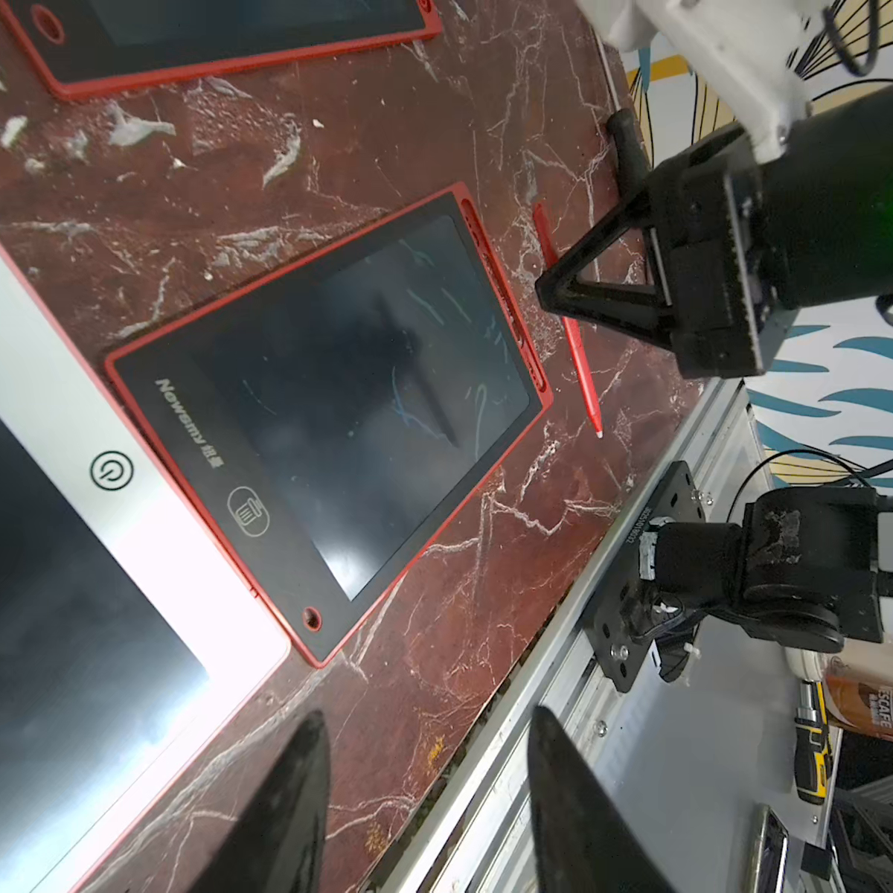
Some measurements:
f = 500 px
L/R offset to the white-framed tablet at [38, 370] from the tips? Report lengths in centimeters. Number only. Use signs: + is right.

-12.5

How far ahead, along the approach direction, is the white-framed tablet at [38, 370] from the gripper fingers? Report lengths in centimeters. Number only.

9.1

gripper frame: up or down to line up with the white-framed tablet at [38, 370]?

up

